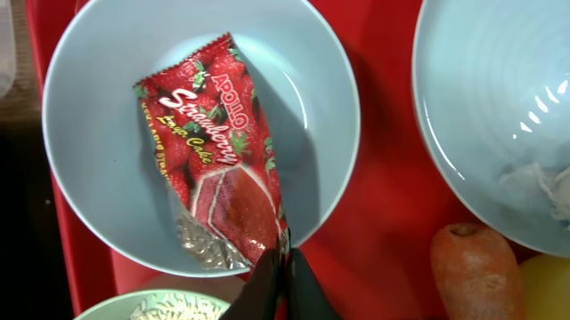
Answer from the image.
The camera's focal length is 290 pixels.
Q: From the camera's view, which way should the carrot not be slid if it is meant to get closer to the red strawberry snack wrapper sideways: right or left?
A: right
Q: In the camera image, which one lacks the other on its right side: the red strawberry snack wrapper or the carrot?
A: the carrot
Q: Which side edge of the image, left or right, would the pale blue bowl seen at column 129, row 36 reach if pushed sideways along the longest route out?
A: right
